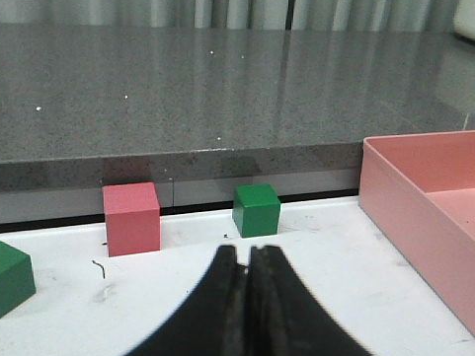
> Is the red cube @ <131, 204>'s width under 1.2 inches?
Nope
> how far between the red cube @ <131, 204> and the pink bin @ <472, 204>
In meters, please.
Best guess: 0.497 meters.
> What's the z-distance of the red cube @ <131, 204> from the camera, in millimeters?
553 millimeters, roughly.
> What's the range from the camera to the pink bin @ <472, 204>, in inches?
Close to 28.6 inches.
